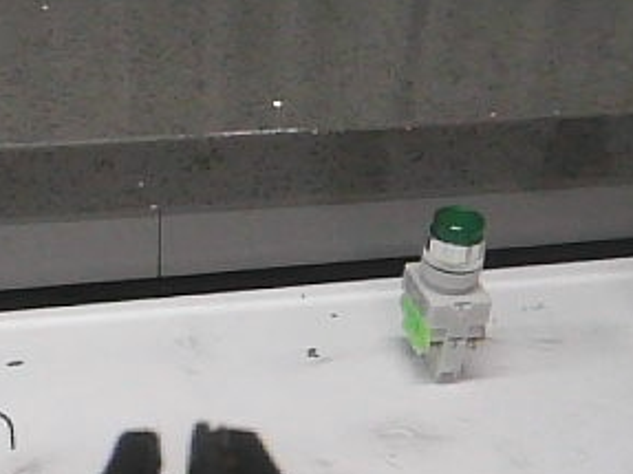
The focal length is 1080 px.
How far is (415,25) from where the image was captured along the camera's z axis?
675 mm

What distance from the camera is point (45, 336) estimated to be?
530mm

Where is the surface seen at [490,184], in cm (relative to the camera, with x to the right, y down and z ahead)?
(9.0, -2.7, 58.1)

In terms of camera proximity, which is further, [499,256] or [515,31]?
[515,31]

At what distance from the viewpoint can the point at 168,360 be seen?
0.522 metres

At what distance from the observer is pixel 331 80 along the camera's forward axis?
59.2 centimetres

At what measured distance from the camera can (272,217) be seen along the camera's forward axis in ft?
1.863

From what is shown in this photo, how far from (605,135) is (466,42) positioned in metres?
0.111

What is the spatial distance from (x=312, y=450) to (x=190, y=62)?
0.237m

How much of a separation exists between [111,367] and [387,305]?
15.4cm

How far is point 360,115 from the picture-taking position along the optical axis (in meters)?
0.555

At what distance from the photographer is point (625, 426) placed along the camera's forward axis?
510 mm

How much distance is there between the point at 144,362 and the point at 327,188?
12.9 centimetres

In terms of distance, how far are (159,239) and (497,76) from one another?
20.8 centimetres

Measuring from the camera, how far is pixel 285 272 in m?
0.595

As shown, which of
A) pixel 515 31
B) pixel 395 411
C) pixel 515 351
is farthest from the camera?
pixel 515 31

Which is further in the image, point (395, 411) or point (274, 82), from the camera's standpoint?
point (274, 82)

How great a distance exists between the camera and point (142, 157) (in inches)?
20.43

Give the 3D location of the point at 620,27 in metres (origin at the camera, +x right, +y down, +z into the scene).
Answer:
(0.184, -0.127, 0.692)

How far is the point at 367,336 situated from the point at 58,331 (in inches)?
6.17

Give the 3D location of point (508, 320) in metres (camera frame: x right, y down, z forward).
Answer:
(0.099, 0.044, 0.576)

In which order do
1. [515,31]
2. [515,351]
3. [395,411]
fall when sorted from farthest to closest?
[515,31]
[515,351]
[395,411]

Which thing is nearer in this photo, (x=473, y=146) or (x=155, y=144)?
(x=155, y=144)
